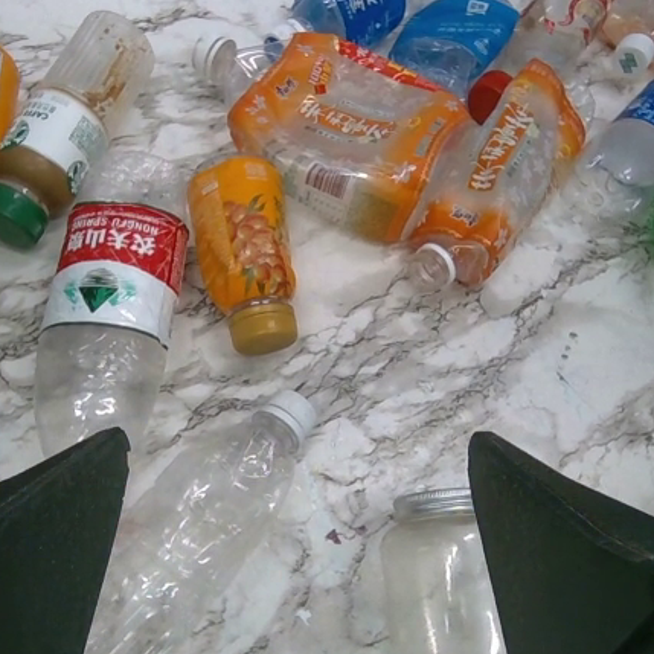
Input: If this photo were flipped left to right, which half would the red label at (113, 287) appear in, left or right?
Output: Right.
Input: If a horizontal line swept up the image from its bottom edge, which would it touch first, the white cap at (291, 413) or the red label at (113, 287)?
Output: The white cap.
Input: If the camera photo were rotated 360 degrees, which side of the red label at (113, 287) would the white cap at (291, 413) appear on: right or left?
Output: Right.
